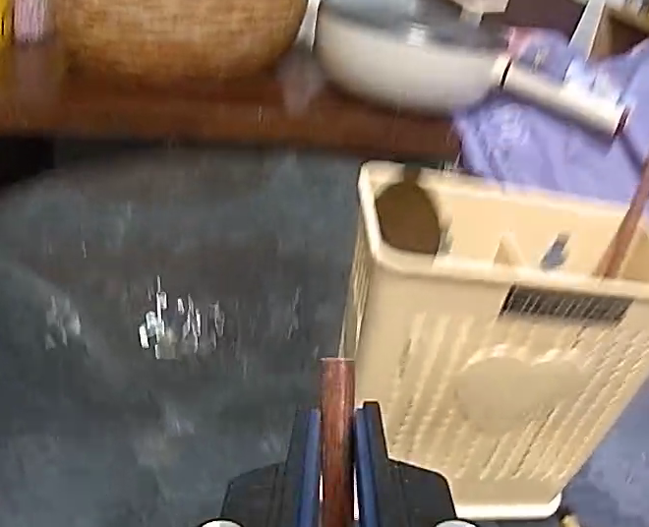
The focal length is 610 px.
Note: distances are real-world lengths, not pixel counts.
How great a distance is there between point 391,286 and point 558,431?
12.1 centimetres

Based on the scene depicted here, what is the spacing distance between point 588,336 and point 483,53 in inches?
24.86

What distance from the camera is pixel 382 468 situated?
3.76 inches

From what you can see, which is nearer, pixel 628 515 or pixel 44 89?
pixel 628 515

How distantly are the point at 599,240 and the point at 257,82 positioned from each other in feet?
2.183

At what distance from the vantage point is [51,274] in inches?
16.12

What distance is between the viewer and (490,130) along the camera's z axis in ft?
2.680

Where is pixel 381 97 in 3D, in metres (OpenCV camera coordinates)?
(0.076, -0.225, 0.796)

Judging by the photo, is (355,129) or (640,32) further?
(640,32)

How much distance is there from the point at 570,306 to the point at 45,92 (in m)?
0.720

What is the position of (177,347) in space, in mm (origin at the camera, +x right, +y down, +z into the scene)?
(-93, 53, 371)

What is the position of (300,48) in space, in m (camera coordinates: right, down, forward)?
(-0.044, -0.385, 1.035)

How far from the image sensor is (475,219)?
266 millimetres

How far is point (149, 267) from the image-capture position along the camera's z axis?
1.432ft

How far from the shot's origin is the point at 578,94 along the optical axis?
29.26 inches

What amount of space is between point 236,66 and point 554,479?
2.165 feet

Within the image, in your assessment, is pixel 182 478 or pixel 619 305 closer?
pixel 619 305

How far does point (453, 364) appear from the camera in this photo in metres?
0.223

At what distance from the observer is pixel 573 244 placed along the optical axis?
0.899ft

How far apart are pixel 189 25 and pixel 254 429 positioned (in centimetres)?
54.3

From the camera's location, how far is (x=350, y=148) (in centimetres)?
77.3

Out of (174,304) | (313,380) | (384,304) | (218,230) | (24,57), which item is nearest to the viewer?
(384,304)

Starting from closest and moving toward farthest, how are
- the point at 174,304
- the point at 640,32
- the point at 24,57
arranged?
the point at 174,304, the point at 24,57, the point at 640,32
